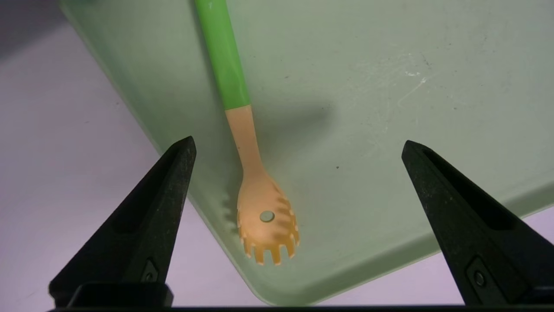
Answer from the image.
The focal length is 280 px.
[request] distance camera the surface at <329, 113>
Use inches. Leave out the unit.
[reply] 6.5
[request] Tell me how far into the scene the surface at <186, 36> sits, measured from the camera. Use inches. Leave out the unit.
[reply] 5.6
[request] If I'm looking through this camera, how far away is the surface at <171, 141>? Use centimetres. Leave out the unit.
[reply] 16.1
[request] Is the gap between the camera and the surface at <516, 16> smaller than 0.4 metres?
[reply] Yes
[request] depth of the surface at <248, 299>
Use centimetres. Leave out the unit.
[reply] 20.8
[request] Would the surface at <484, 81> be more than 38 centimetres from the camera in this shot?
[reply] No
